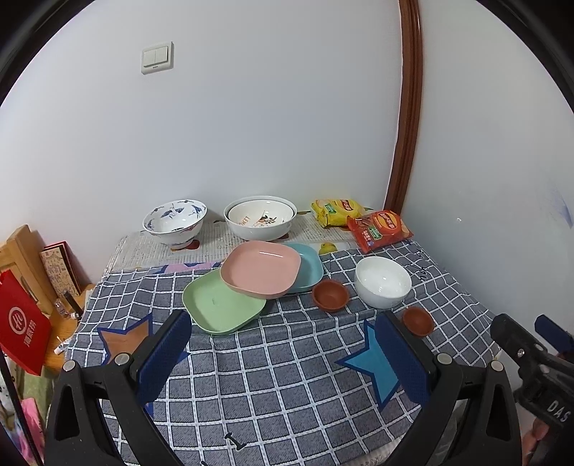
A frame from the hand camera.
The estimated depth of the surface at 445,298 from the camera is 361 mm.
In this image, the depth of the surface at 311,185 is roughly 601 mm.
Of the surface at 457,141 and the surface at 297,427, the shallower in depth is the surface at 297,427.
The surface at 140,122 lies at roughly 381 mm from the camera.
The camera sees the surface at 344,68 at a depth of 420 mm.
